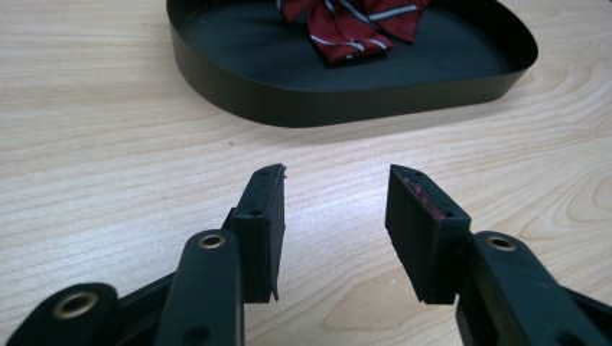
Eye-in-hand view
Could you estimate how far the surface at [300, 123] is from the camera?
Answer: It's about 19.0 centimetres away.
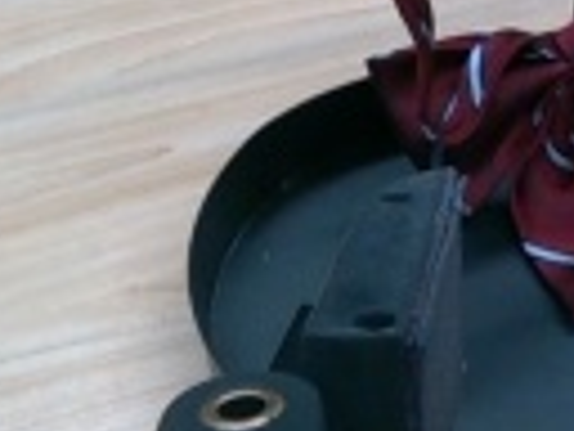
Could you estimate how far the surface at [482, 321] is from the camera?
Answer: It's about 28.8 centimetres away.
